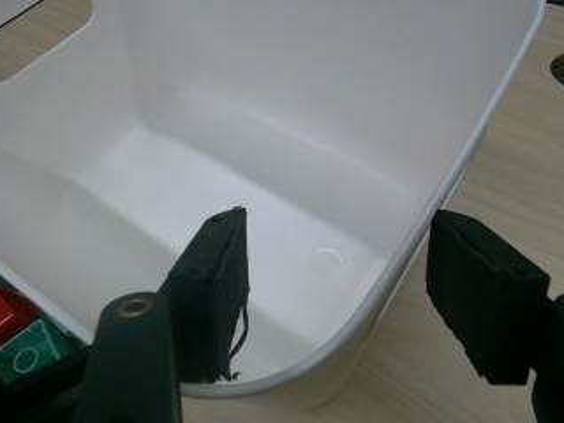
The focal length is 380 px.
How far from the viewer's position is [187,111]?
31.6cm

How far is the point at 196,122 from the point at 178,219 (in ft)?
0.289

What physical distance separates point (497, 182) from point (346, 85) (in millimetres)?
125

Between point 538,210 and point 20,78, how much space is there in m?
0.336

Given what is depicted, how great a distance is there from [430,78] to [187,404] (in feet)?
0.723

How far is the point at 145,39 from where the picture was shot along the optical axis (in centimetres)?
28.8

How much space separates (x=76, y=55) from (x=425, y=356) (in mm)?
287

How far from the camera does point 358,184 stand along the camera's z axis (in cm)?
26.1

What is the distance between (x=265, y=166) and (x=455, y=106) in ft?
0.442

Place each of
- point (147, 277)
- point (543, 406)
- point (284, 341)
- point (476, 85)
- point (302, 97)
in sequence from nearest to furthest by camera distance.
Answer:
1. point (543, 406)
2. point (476, 85)
3. point (284, 341)
4. point (147, 277)
5. point (302, 97)

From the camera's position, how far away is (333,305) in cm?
22.2

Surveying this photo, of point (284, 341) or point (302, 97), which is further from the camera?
point (302, 97)

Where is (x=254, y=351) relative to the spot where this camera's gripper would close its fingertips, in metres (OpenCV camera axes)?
(-0.030, 0.072, 0.103)

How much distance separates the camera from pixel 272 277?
23.6 centimetres

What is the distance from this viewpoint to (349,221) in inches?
9.78

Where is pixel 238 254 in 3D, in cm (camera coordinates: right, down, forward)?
(-0.9, 0.9, 8.3)

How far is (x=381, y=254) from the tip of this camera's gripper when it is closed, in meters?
0.132

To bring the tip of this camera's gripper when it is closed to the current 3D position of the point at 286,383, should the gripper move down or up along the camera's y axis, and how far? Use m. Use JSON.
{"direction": "down", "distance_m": 0.027}

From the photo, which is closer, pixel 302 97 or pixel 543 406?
pixel 543 406

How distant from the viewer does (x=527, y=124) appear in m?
0.278

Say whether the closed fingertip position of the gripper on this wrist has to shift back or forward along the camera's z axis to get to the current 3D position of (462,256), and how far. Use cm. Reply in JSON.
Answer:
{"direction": "back", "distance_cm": 3.4}

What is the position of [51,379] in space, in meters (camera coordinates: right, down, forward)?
(-0.035, 0.026, 0.061)

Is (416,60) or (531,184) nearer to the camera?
(416,60)

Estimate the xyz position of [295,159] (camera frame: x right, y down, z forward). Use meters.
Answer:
(0.010, -0.038, 0.280)

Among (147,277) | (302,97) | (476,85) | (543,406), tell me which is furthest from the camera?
(302,97)

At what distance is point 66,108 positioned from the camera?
0.884 feet

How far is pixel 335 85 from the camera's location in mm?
245
